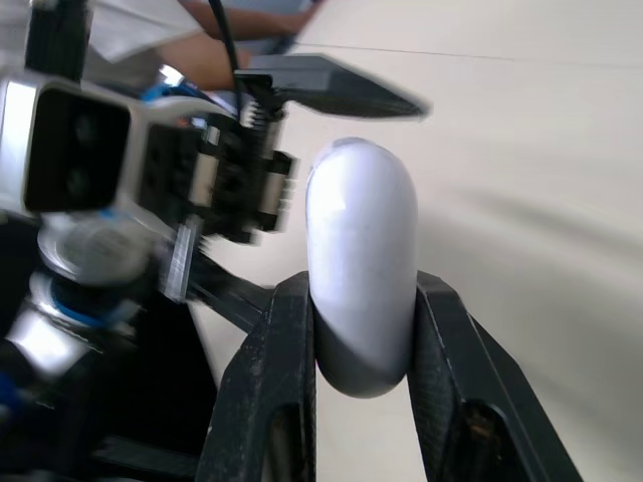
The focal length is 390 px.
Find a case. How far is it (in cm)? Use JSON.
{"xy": [361, 252], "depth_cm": 7.1}
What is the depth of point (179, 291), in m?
0.159
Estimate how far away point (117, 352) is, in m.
0.313
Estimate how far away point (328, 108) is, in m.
0.134
